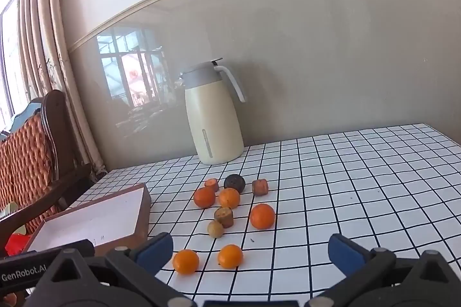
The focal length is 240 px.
A laser rangefinder at the camera fires one pulse that strikes both the cream thermos jug at <209, 107> and the large orange at <261, 214>. Does the reflection off the cream thermos jug at <209, 107> come back later?
Yes

Which statement about distance from the camera is false: the cream thermos jug at <209, 107> is nearer or the large orange at <261, 214> is nearer?
The cream thermos jug is nearer

